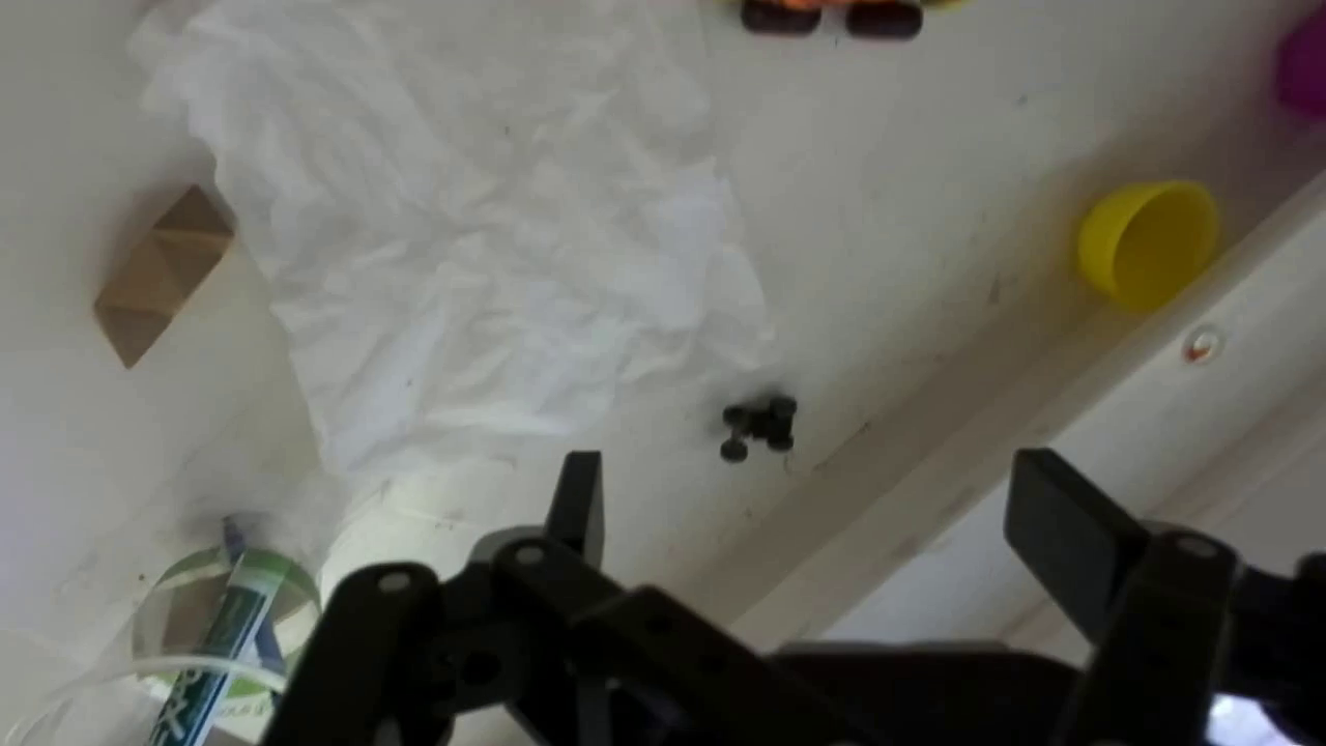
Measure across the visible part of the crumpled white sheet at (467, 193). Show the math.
Physical size ≈ 18.6 cm
Endpoints: (245, 247), (715, 135)
Apparent size = √((715 - 245)² + (247 - 135)²) = 483 px
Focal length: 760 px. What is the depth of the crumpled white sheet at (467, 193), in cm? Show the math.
Depth = focal length × physical size / apparent size = 760 × 18.6 / 483 = 29.3 cm
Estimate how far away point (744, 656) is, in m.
0.087
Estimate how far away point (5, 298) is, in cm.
27.5
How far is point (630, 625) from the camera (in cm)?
9.2
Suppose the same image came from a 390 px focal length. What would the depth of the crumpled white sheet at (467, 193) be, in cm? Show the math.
Depth = focal length × physical size / apparent size = 390 × 18.6 / 483 = 15.0 cm
